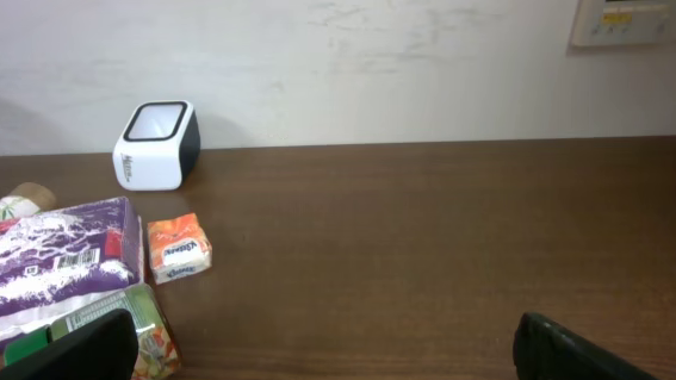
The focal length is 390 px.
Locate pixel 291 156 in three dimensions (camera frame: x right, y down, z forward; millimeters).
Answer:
(-72, -51, 594)

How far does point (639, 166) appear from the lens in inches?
21.10

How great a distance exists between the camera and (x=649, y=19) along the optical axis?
0.536 m

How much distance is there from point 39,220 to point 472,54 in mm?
564

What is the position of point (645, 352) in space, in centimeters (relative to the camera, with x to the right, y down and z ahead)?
(22.0, 11.6, 28.3)

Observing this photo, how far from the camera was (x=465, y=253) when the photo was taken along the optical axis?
0.383 m

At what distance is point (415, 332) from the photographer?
0.988 ft

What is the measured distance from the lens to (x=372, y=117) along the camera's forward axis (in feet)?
2.003

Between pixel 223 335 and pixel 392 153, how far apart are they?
1.254 feet

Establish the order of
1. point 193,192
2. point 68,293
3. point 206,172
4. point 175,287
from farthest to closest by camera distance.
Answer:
point 206,172
point 193,192
point 175,287
point 68,293

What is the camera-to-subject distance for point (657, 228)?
1.348 feet

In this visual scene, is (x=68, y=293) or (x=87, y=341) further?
(x=68, y=293)

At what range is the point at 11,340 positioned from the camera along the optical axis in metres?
0.288

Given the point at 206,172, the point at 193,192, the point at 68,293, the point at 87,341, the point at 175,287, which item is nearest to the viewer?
the point at 87,341

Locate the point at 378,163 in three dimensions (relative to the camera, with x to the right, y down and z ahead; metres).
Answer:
(0.058, -0.038, 0.564)

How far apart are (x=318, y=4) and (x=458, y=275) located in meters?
0.404

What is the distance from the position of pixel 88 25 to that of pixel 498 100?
619 millimetres

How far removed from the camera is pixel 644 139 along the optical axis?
0.612m

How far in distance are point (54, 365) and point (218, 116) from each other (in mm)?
578

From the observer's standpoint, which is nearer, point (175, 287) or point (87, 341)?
point (87, 341)

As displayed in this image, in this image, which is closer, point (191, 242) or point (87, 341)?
point (87, 341)

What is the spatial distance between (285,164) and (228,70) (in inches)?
6.59

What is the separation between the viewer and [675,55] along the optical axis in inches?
22.38
